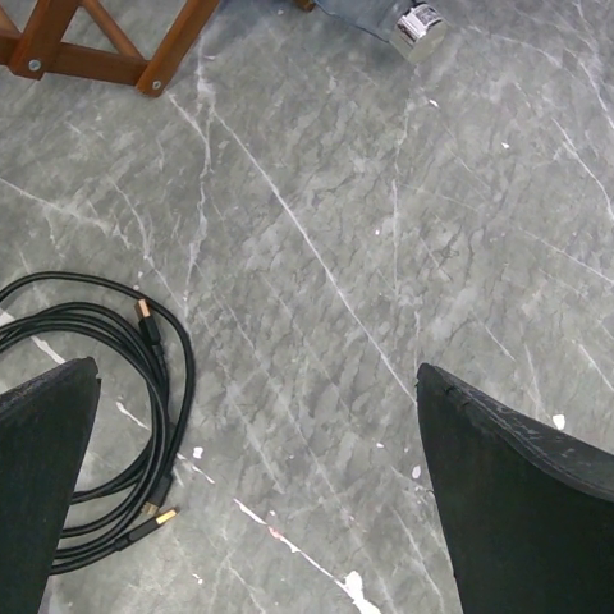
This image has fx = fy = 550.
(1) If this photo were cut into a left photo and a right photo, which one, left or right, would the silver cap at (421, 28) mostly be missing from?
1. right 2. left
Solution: 2
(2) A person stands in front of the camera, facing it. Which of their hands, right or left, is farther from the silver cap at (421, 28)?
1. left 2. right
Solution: 2
